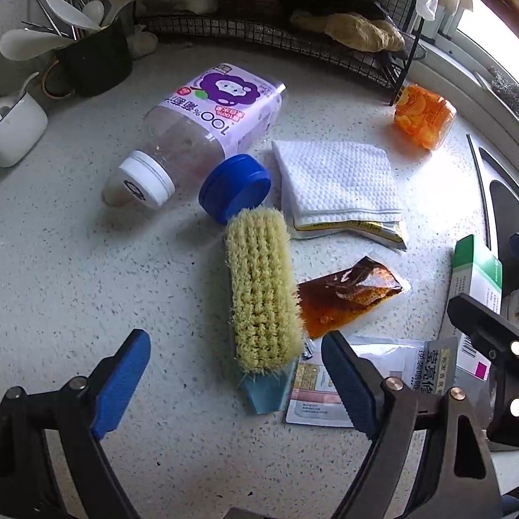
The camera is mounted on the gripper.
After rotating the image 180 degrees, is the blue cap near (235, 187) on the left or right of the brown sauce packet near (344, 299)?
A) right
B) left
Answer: A
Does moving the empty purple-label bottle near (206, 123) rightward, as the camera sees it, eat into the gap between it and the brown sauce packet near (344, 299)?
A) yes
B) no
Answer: A
